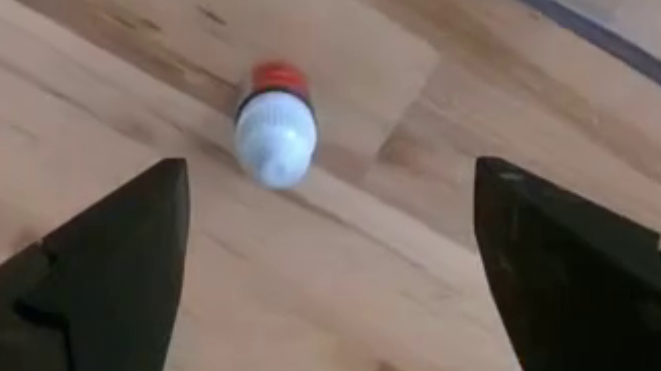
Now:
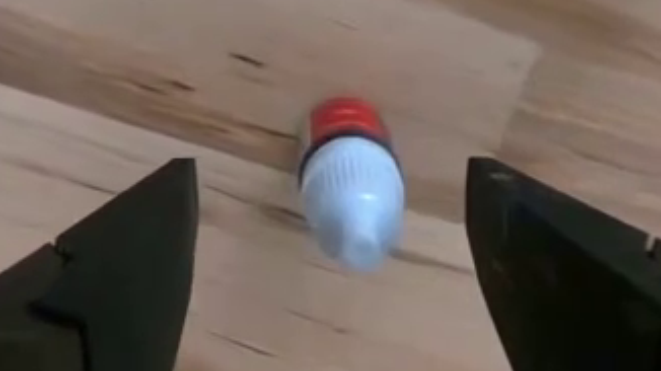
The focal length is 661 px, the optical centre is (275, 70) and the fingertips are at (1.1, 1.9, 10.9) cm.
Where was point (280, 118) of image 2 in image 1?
[227, 69]
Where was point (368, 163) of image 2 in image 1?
[293, 112]
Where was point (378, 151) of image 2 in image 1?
[303, 110]
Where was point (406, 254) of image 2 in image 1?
[301, 199]
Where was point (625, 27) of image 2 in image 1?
[507, 54]
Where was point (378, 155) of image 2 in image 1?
[302, 113]
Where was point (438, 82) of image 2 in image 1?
[359, 66]
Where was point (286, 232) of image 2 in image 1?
[211, 163]
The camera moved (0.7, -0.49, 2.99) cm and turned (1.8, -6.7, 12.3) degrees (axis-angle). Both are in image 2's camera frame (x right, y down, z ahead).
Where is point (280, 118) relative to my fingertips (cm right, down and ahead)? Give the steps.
Match in image 1: (227, 69)
Lens distortion: small
Without the rotation = (227, 69) rotated by (-1.8, 6.7, -12.3) degrees = (307, 92)
Parallax in x = 307 - 280 = 27 px
Pixels from centre = 307 - 275 = 32 px
Depth = (focal length * move right - pixels from centre * move ahead) / parallax = (661 * 0.7 - 32 * 2.99) / 27 = (462.7 - 95.68) / 27 = 367.02 / 27 = 13.6 cm
Right of the camera = (x - centre x) * depth / focal length = (280 - 275) * 13.6 / 661 = 0.1 cm
Down from the camera = (y - centre y) * depth / focal length = (118 - 70) * 13.6 / 661 = 1.0 cm
From the fingertips = (right, down, depth) - fingertips = (0.1, 1.0, 13.6) - (1.1, 1.9, 10.9) = (-1.0, -0.9, 2.7) cm
Between the fingers? no
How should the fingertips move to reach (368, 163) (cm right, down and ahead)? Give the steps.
Match in image 1: (293, 112)
Lens distortion: small
Without the rotation = (293, 112) rotated by (-1.8, 6.7, -12.3) degrees = (381, 120)
Parallax in y = 120 - 163 = -43 px
Pixels from centre = 120 - 70 = 50 px
Depth = (focal length * move down - pixels from centre * move ahead) / parallax = (661 * (-0.49) - 50 * 2.99) / (-43) = (-323.89 - 149.5) / (-43) = -473.39 / (-43) = 11.0 cm
Right of the camera = (x - centre x) * depth / focal length = (368 - 275) * 11.0 / 661 = 1.5 cm
Down from the camera = (y - centre y) * depth / focal length = (163 - 70) * 11.0 / 661 = 1.5 cm
From the fingertips = (right, down, depth) - fingertips = (1.5, 1.5, 11.0) - (1.1, 1.9, 10.9) = (0.4, -0.4, 0.1) cm
Between the fingers? yes
